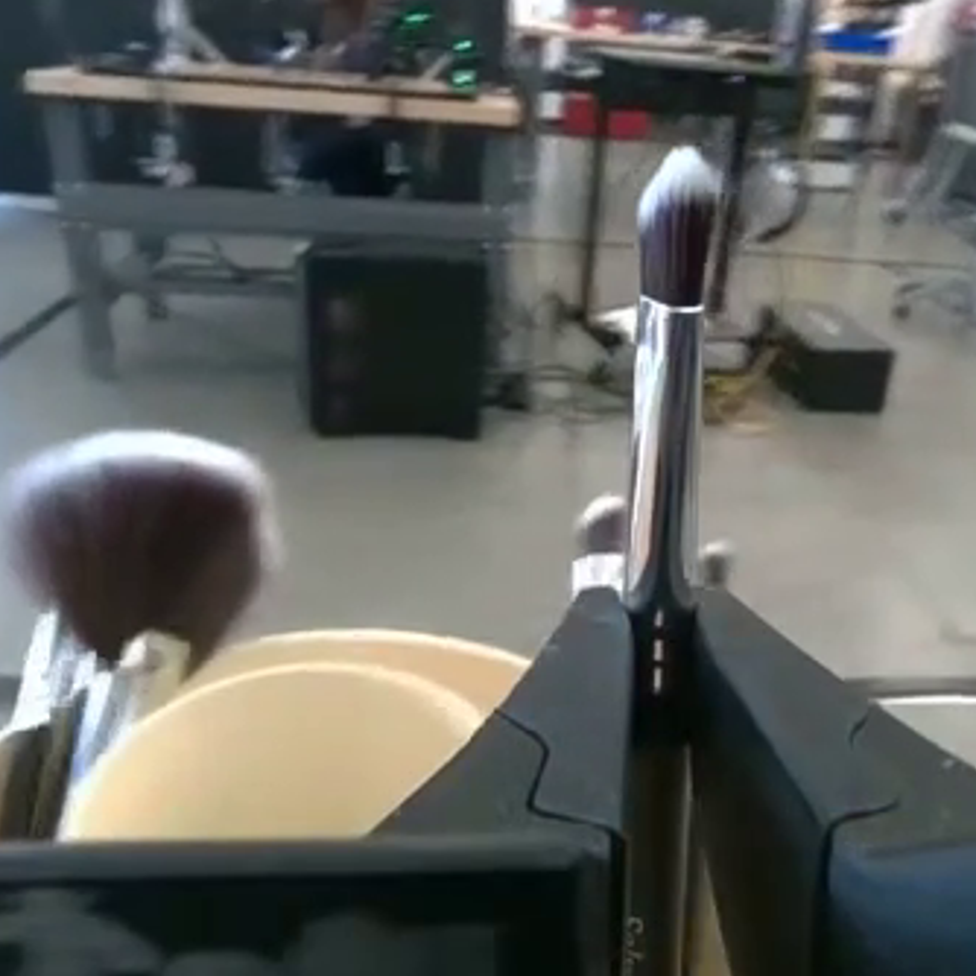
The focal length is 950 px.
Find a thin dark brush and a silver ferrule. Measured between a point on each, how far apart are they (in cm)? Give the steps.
Thin dark brush: at (682, 194), depth ≈ 9.5 cm
Silver ferrule: at (656, 512), depth ≈ 9.9 cm
Offset across the image ≈ 3.2 cm
Depth offset = 9.9 - 9.5 = 0.4 cm
Total distance = √(offset across the image² + depth offset²) = √(3.2² + 0.4²) = 3.2 cm
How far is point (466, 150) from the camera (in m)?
2.631
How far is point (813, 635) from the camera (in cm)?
188.2
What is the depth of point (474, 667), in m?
0.204
